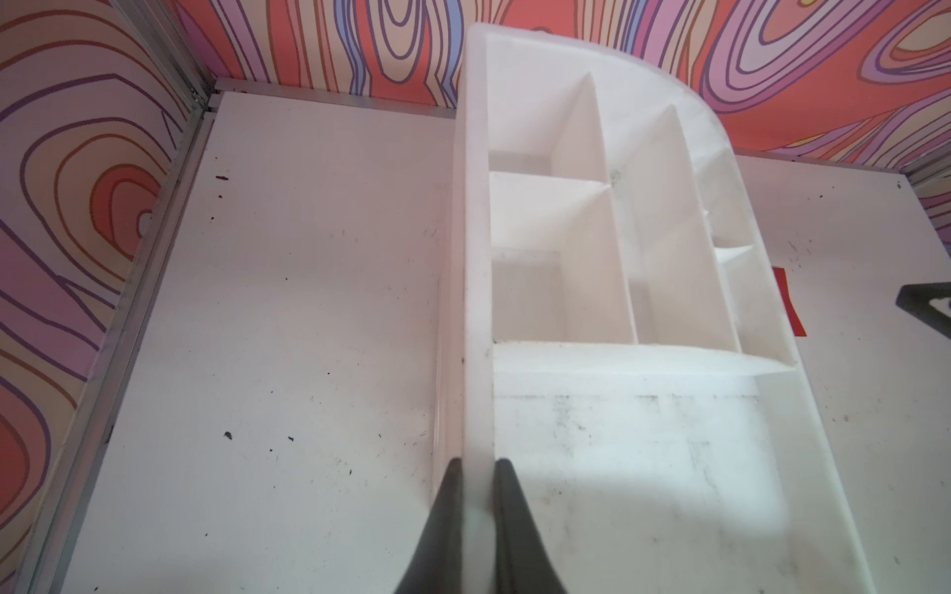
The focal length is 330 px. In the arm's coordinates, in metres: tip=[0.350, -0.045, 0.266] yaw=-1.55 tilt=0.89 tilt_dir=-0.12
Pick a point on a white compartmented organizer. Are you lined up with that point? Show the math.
White compartmented organizer: pixel (619, 370)
Going straight down, the gripper lands at: (478, 479)
Error right in the picture ≈ 0.073 m
Error up in the picture ≈ 0.038 m
Picture right, in the arm's axes = (cos(yaw), sin(yaw)) = (cos(-1.55), sin(-1.55)) = (0.021, -1.000)
Picture up, in the arm's axes = (-sin(yaw), cos(yaw)) = (1.000, 0.021)
Move = error right * picture right + error up * picture up = 0.073 * (0.021, -1.000) + 0.038 * (1.000, 0.021) = (0.040, -0.072) m
Target = tip + move = (0.350, -0.045) + (0.040, -0.072) = (0.390, -0.117) m
Distance to move = sqrt(0.040^2 + (-0.072)^2) = 0.082 m
Lined up (within 0.02 m)? 0.082 >= 0.02, so no
